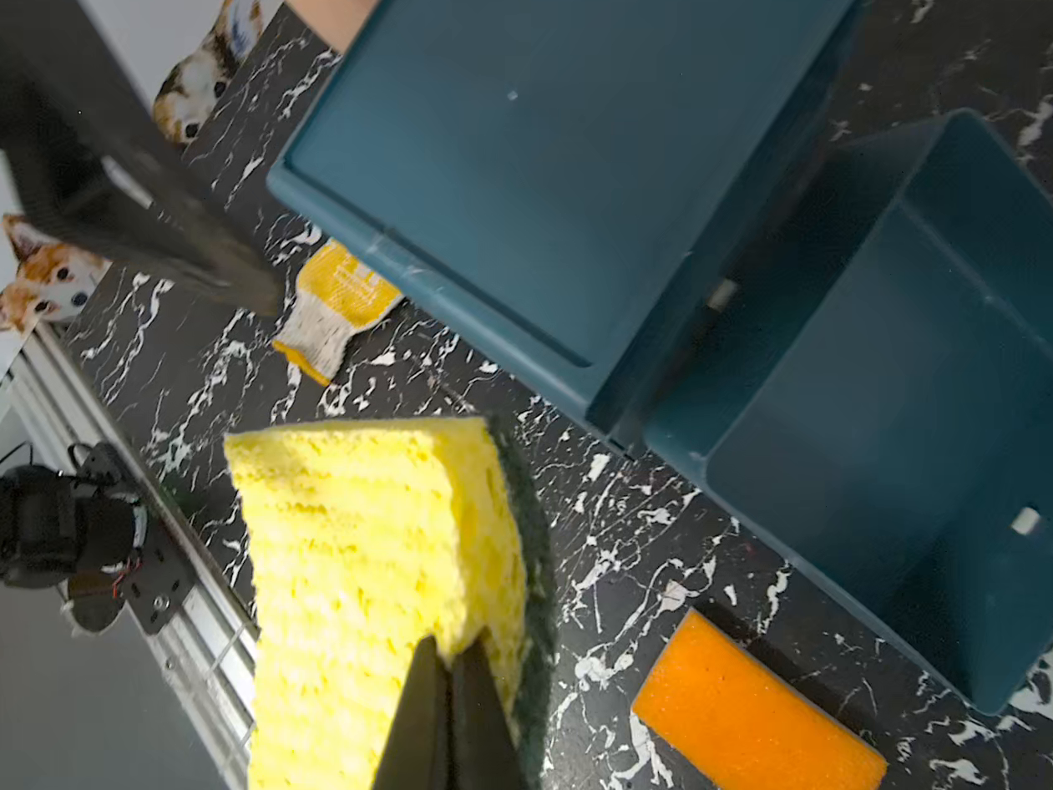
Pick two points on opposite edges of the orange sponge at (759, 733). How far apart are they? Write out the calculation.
Real span ≈ 6.8 cm
Endpoints: (719, 786), (793, 690)
Span in pixels = sqrt((793 - 719)^2 + (786 - 690)^2) = 121 px
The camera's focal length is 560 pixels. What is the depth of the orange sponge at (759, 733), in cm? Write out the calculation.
Depth = focal length * real span / span in pixels = 560 * 6.8 / 121 = 31.5 cm
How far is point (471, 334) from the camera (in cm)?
23.4
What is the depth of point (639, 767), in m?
0.362
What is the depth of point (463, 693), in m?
0.078
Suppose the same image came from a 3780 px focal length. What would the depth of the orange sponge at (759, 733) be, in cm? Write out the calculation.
Depth = focal length * real span / span in pixels = 3780 * 6.8 / 121 = 212.4 cm
